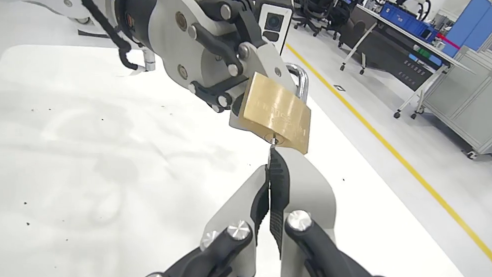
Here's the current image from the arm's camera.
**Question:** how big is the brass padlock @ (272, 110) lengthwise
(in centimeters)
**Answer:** 4.8 cm.

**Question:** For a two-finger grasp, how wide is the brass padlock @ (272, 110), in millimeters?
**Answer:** 34 mm.

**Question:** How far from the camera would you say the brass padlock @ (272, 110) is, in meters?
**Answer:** 0.139 m.

